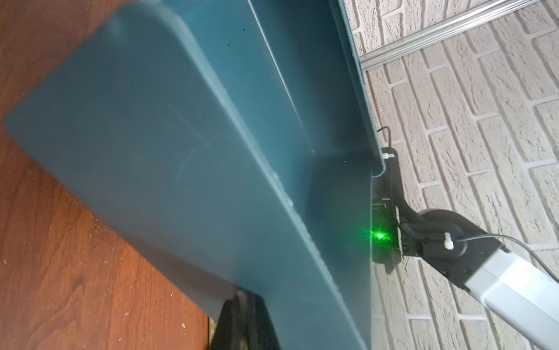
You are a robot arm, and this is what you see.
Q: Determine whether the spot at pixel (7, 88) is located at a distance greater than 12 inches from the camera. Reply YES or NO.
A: NO.
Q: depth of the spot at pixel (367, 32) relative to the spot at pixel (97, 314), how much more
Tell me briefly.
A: The spot at pixel (367, 32) sits 19.7 inches further back.
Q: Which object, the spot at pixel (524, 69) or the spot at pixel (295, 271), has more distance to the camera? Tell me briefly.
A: The more distant is the spot at pixel (524, 69).
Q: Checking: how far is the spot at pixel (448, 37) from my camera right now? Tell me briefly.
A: Roughly 28.2 inches.
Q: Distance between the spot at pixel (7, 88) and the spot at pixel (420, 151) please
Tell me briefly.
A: 29.9 inches
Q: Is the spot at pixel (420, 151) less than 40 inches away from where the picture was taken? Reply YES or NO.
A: YES.
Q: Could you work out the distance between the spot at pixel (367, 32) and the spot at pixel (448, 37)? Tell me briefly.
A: Looks like 8.2 inches.
